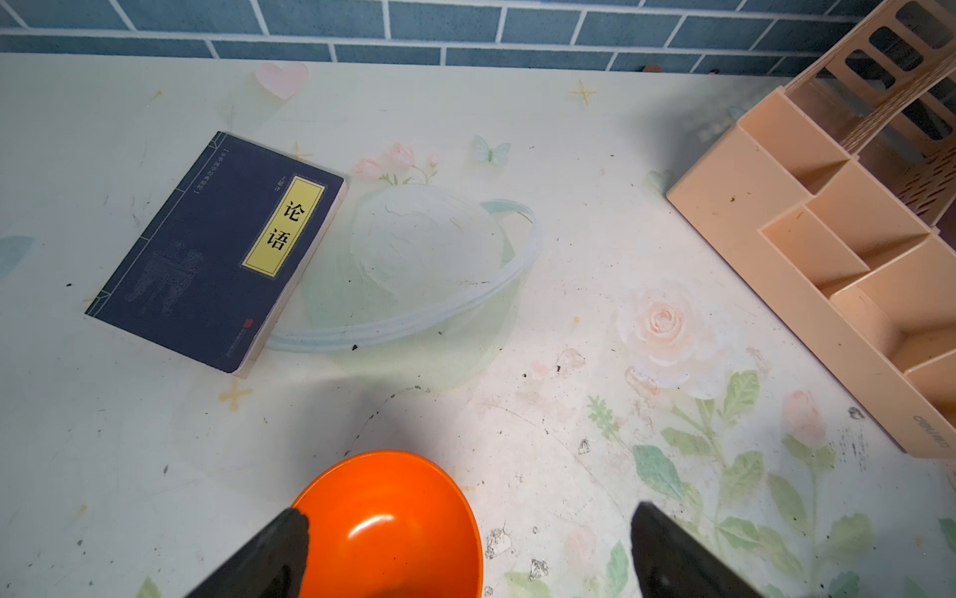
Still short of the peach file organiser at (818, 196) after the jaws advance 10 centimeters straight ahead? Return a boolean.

True

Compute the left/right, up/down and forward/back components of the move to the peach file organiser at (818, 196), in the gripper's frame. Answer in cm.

Go 27.6 centimeters right, 4.8 centimeters up and 21.3 centimeters forward.

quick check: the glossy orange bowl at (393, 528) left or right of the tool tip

My answer: left.

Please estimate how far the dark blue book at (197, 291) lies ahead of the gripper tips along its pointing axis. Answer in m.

Something like 0.185 meters.

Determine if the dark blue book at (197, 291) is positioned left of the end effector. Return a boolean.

True

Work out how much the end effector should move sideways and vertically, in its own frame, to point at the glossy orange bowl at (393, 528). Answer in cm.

The in-plane displacement from the gripper axis to the glossy orange bowl at (393, 528) amounts to 5.2 centimeters left and 13.9 centimeters down.

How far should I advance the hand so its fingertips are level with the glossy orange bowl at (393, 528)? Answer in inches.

Around 3.2 inches forward.

